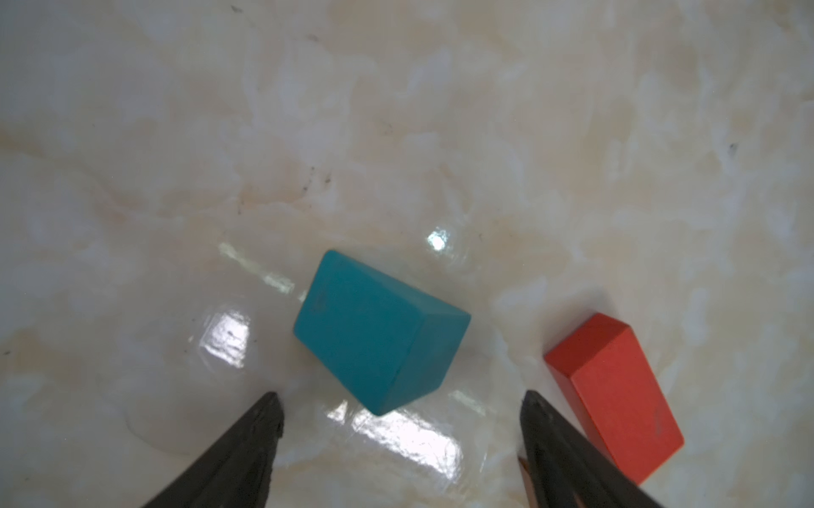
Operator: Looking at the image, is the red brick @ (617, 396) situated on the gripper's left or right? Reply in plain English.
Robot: With the gripper as reference, the red brick @ (617, 396) sits to the right.
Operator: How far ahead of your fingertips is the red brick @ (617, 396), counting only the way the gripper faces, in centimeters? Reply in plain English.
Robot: In the gripper's forward direction, the gap from the tips to the red brick @ (617, 396) measures 0.7 centimeters.
